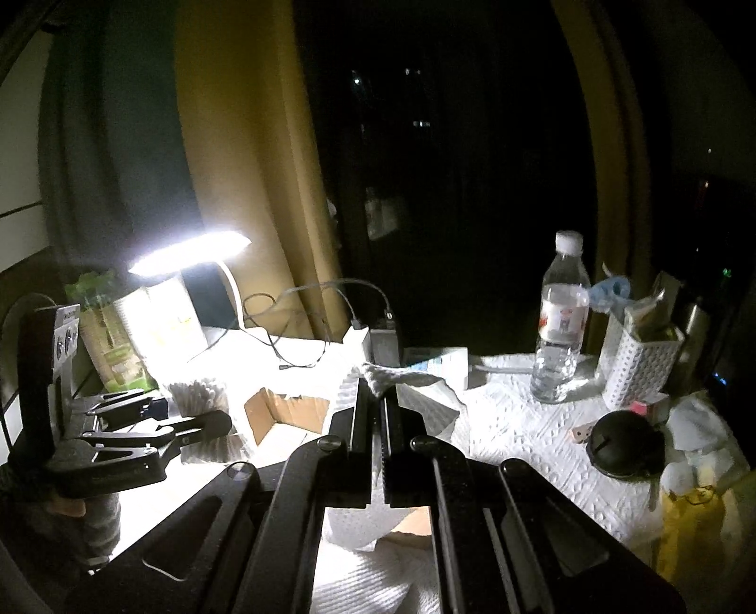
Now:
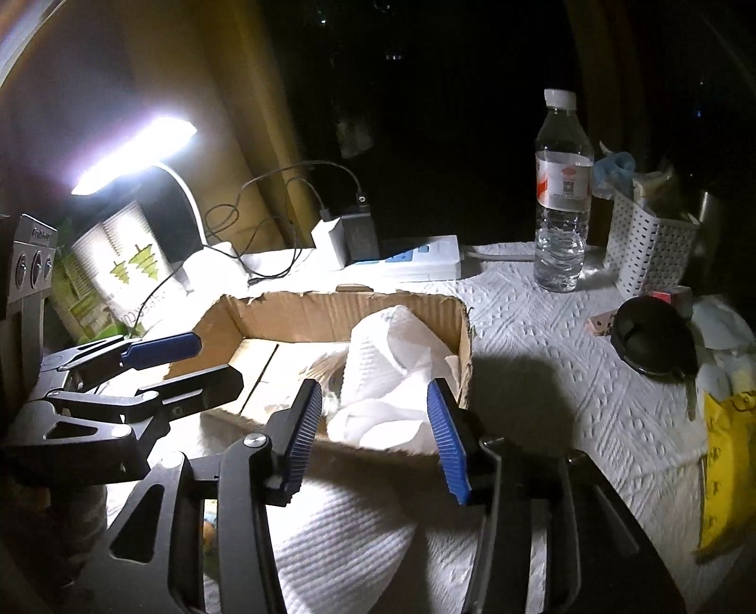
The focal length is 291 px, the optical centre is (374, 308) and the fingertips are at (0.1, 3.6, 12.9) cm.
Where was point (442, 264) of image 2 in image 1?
[453, 376]
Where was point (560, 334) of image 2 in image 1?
[544, 442]
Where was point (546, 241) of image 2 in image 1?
[544, 360]
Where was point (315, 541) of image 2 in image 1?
[340, 589]
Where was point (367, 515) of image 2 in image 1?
[376, 573]
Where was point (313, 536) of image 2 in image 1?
[339, 585]
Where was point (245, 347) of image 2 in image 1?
[276, 429]
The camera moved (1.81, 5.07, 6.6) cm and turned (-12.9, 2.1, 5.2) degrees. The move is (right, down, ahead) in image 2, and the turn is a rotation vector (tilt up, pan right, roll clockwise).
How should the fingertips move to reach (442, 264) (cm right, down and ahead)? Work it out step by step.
In image 1: (453, 376)
Lens distortion: too large to triangulate
Depth by eye ≈ 34.1 cm
Right of the camera ≈ 8.2 cm
Down from the camera ≈ -5.3 cm
Offset = (right, down, depth) - fingertips = (8.2, -5.3, 34.1) - (0.1, 3.6, 12.9) = (8.1, -8.9, 21.2) cm
Between the fingers? no
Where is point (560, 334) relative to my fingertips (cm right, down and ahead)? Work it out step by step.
In image 1: (544, 442)
Lens distortion: too large to triangulate
Depth by eye ≈ 25.1 cm
Right of the camera ≈ 18.8 cm
Down from the camera ≈ 2.6 cm
Offset = (right, down, depth) - fingertips = (18.8, 2.6, 25.1) - (0.1, 3.6, 12.9) = (18.7, -1.0, 12.2) cm
Between the fingers? no
